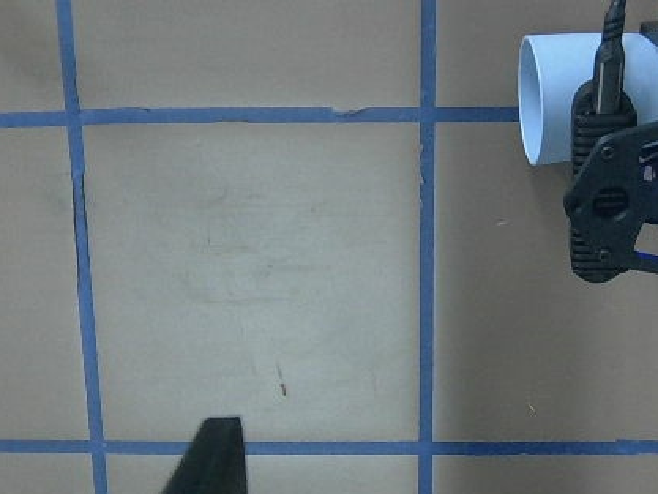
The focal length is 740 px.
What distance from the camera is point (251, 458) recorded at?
1.788ft

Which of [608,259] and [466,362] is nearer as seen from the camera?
[608,259]

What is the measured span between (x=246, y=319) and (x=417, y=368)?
0.409ft

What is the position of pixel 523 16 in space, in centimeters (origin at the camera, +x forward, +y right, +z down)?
(46.9, 12.6, -15.0)

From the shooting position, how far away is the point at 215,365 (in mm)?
536

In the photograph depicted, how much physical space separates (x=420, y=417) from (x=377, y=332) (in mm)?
70

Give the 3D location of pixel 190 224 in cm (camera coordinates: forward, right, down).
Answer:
(52.1, -9.4, -1.5)

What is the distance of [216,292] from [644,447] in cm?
32.3

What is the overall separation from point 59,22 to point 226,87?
0.117 meters

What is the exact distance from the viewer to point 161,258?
0.528 metres

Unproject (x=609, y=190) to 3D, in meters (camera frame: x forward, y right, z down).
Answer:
(0.291, 0.114, -0.023)

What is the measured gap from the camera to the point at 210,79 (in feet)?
1.648

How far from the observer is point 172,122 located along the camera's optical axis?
0.510 m

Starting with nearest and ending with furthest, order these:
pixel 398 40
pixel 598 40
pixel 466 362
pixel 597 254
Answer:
1. pixel 597 254
2. pixel 598 40
3. pixel 398 40
4. pixel 466 362

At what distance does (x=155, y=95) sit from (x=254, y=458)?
0.867 ft

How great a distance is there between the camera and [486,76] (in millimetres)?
478

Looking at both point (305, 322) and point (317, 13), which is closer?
point (317, 13)

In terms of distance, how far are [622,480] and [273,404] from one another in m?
0.257

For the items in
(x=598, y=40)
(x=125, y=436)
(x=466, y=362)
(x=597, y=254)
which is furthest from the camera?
(x=125, y=436)

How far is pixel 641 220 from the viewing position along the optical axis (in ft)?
0.962

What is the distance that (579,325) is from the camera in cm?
49.8

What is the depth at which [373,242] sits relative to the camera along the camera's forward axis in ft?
1.663

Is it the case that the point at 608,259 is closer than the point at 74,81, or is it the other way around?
the point at 608,259
